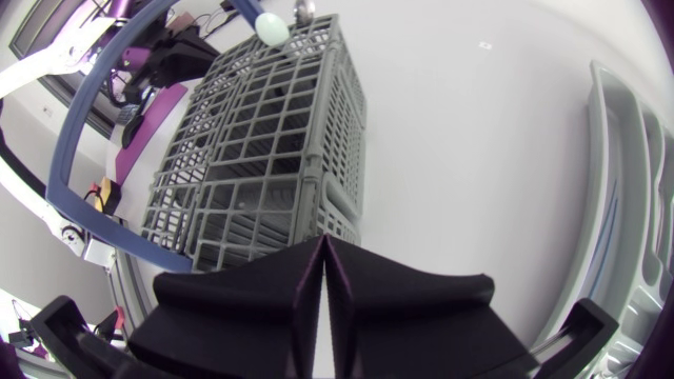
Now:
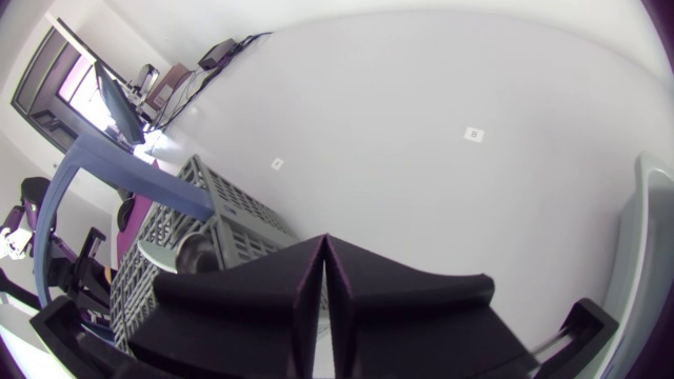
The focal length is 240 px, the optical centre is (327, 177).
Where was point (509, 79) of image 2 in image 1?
[507, 26]
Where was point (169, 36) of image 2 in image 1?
out of view
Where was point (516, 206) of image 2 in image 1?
[516, 80]
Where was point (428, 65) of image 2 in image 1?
[451, 11]
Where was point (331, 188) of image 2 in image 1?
[389, 62]
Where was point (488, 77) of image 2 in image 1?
[492, 22]
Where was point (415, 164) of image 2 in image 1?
[449, 54]
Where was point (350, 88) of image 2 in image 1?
[393, 15]
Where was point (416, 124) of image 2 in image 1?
[446, 36]
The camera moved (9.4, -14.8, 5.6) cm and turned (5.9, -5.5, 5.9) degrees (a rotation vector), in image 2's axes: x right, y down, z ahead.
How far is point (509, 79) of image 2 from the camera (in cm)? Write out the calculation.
In image 1: (507, 26)
Lens distortion: too large to triangulate
Estimated depth ≈ 19.5 cm
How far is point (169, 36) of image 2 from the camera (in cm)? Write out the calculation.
In image 1: out of view, so can't triangulate
Estimated depth ≈ 120.1 cm
